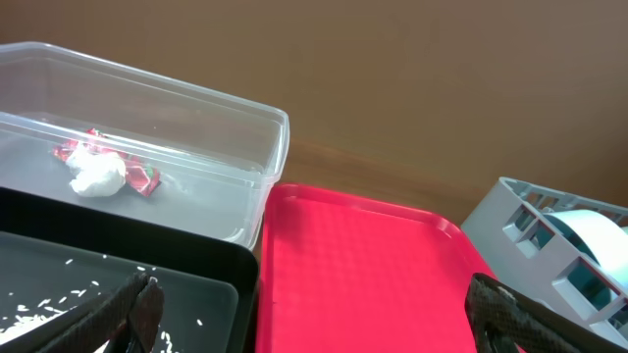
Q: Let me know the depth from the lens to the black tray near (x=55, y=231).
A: Its depth is about 26.9 centimeters.
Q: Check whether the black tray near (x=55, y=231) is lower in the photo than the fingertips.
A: No.
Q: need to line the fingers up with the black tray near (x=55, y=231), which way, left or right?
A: Left, no doubt.
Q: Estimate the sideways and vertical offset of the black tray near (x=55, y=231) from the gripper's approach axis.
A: Move 22.1 centimeters left and 8.8 centimeters down.
